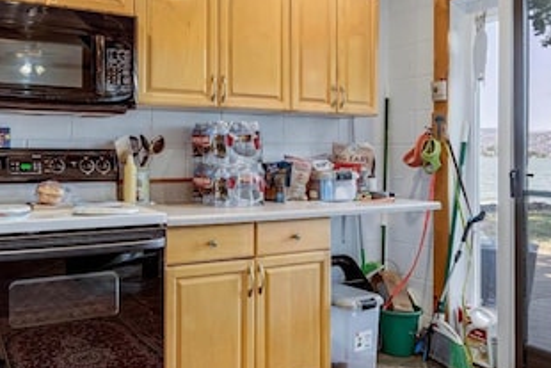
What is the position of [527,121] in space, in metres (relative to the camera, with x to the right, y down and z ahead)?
(1.25, -0.33, 2.86)

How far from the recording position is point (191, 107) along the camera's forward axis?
242 cm

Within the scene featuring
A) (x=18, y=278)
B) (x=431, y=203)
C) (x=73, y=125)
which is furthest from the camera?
(x=431, y=203)

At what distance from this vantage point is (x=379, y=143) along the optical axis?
3474mm

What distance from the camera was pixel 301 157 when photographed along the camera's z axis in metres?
3.06

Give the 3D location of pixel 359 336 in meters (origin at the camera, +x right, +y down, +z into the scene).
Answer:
(0.37, 0.72, 2.61)

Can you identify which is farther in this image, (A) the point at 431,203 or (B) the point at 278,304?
(A) the point at 431,203

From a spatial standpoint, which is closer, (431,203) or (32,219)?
(32,219)

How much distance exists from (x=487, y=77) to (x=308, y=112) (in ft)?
3.43

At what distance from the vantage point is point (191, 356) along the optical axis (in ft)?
6.85

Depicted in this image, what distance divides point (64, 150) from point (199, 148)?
2.16ft

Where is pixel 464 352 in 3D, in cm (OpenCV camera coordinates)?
(95, 87, 298)

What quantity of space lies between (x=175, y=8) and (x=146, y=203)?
0.93 metres

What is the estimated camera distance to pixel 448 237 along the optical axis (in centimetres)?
313

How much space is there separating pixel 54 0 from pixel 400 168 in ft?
7.62

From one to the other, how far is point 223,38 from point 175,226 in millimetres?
974

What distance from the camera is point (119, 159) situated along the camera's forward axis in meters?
2.37

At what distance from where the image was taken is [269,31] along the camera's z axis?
2.56m

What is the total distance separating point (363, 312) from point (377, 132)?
1.29 metres

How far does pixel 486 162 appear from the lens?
312cm

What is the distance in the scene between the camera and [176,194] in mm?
2632

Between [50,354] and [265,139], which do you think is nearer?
[50,354]

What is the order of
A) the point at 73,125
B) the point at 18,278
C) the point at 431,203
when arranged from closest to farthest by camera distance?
the point at 18,278
the point at 73,125
the point at 431,203
